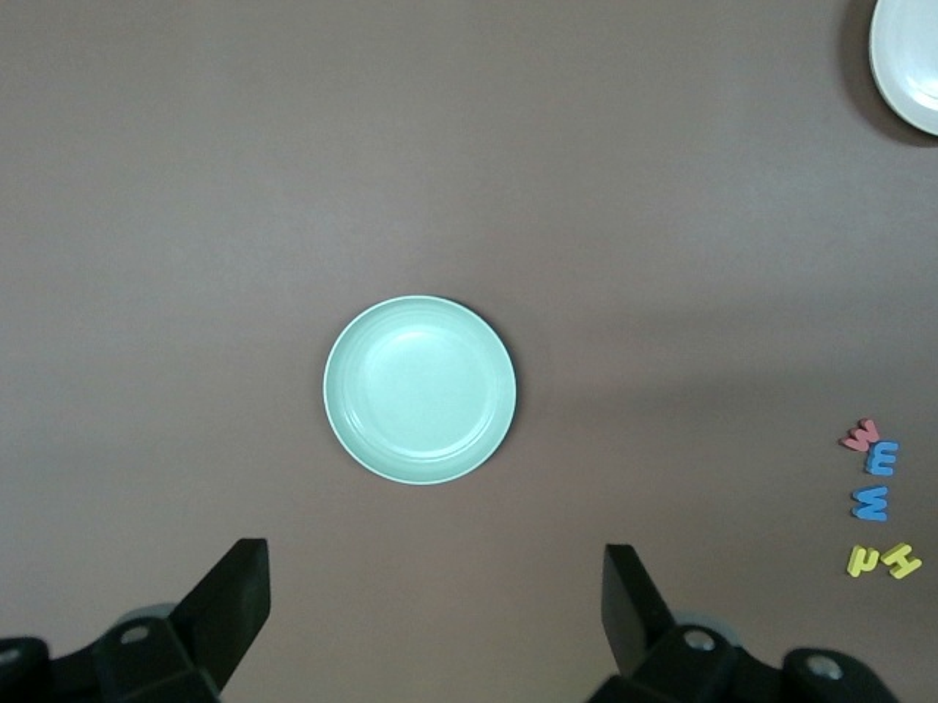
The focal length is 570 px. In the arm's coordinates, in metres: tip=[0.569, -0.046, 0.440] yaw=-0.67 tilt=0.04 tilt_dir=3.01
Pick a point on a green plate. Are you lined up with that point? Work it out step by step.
Green plate: at (418, 384)
Spot straight below the gripper: (478, 371)
Error right in the image ≈ -0.063 m
Error up in the image ≈ -0.013 m
Image right, in the arm's axes = (cos(yaw), sin(yaw)) = (cos(-0.67), sin(-0.67)) = (0.784, -0.621)
Image up, in the arm's axes = (-sin(yaw), cos(yaw)) = (0.621, 0.784)
Move = error right * image right + error up * image up = -0.063 * (0.784, -0.621) + (-0.013) * (0.621, 0.784) = (-0.057, 0.029) m
Target = tip + move = (0.569, -0.046) + (-0.057, 0.029) = (0.512, -0.017) m
Length of the move = sqrt((-0.057)^2 + 0.029^2) = 0.064 m
Lined up (within 0.02 m)? 0.064 >= 0.02, so no
